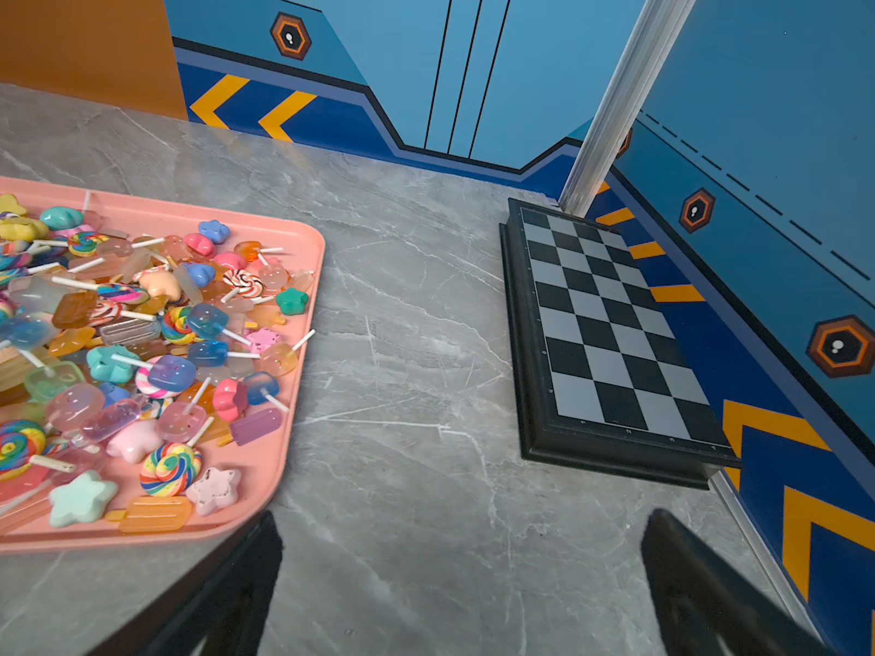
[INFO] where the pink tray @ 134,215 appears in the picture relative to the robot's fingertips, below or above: above
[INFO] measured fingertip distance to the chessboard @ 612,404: 21.3 cm
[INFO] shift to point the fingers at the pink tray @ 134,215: left by 29.3 cm and up by 2.0 cm
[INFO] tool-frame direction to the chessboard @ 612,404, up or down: down
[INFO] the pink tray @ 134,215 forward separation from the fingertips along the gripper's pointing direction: 26.7 cm
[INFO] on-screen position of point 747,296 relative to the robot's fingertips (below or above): above
